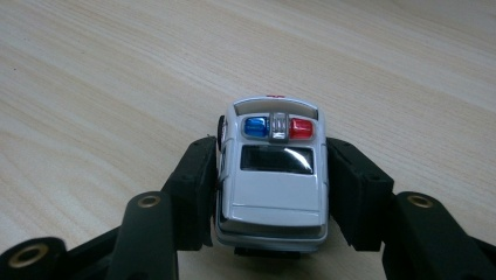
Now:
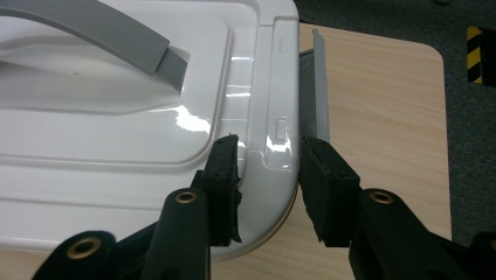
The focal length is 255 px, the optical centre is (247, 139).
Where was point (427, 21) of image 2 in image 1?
out of view
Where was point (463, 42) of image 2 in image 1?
out of view
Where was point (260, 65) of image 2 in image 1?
out of view
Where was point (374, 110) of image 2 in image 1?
out of view
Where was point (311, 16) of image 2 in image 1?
out of view
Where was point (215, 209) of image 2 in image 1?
on the gripper
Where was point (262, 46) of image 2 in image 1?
out of view
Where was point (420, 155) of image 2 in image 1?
out of view
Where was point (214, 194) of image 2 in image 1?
on the gripper
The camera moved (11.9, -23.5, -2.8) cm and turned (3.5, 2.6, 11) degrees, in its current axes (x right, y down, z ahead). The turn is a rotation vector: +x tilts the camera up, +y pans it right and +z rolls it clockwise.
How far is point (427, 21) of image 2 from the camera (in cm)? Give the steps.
In image 1: out of view, so can't triangulate
Estimated depth ≈ 124.1 cm
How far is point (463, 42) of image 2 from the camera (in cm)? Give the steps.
In image 1: out of view, so can't triangulate
Estimated depth ≈ 117.2 cm
